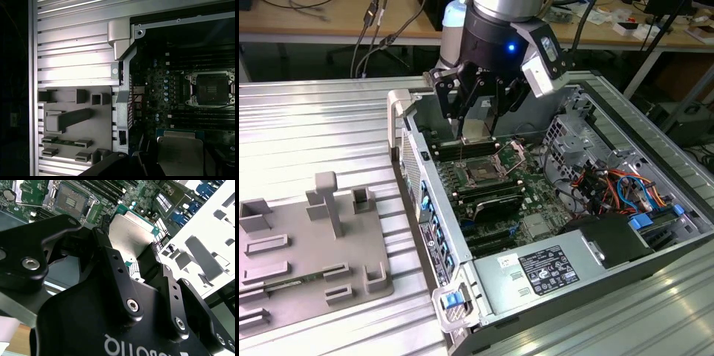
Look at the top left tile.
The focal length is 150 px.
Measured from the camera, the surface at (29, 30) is 16.7 inches away.
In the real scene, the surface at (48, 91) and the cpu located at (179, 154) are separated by 13.5 inches, point to point.
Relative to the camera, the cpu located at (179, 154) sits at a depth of 4.6 inches.
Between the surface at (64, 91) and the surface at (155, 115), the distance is 9.5 inches.
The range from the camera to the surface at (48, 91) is 14.6 inches.
